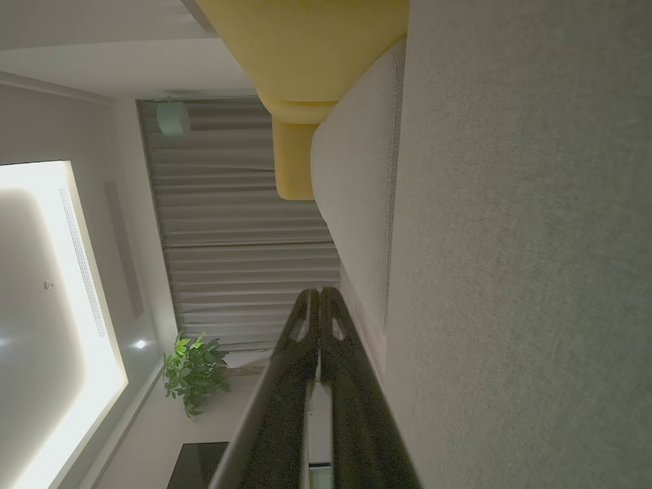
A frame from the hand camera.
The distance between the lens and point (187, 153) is 363 cm.
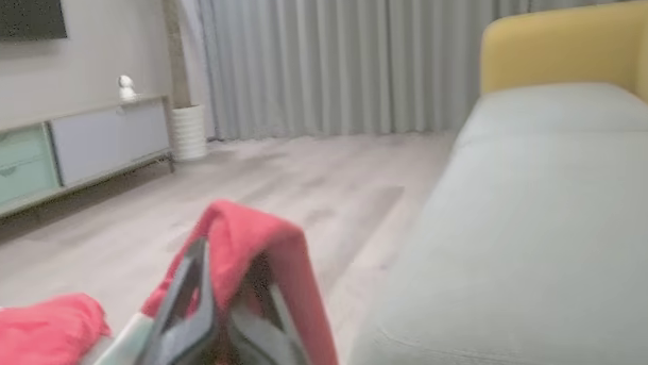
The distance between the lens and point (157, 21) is 348 cm.
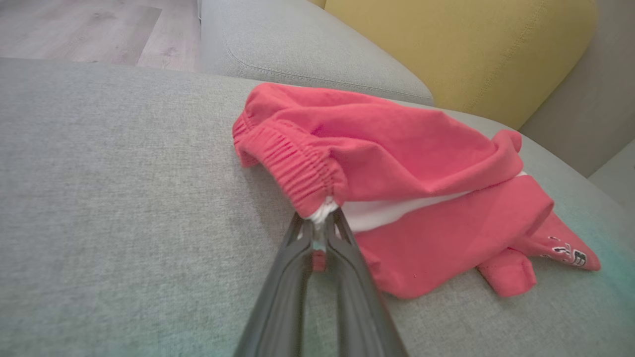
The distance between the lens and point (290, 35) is 53 cm.
